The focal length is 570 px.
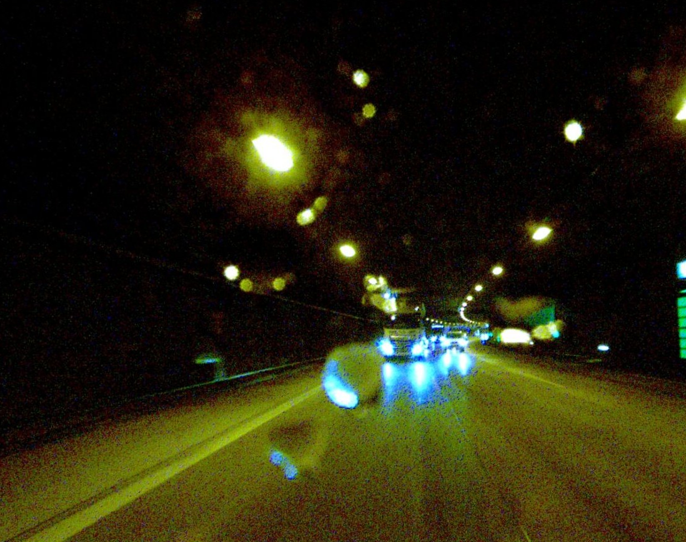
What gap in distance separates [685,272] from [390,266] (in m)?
12.8

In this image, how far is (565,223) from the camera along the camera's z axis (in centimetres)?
1791

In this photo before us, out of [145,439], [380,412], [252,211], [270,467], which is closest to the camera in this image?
[270,467]

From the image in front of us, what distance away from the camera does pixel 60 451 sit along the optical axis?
9198 mm

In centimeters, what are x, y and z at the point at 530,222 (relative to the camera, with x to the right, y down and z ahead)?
(591, -154, 1771)

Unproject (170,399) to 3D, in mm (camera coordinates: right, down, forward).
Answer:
(-4417, 3335, 14980)

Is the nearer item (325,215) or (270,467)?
(270,467)

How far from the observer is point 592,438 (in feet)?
26.8

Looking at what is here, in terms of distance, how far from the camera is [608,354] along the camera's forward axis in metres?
26.3

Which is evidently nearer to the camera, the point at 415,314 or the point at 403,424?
the point at 403,424

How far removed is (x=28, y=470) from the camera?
25.8ft

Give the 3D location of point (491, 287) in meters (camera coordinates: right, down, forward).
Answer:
(11.85, 1.24, 44.62)

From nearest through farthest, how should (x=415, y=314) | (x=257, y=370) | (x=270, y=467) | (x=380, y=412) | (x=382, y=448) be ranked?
(x=270, y=467), (x=382, y=448), (x=380, y=412), (x=257, y=370), (x=415, y=314)

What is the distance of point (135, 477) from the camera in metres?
7.13

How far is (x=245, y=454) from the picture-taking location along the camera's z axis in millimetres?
8292

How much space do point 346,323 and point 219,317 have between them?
30767 mm

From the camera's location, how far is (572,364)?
2548cm

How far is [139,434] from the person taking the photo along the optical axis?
1044 cm

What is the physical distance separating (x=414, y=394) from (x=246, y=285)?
35.1 feet

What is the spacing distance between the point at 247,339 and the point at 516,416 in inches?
582

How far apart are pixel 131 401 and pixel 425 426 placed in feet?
25.0

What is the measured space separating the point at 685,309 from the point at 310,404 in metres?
13.3
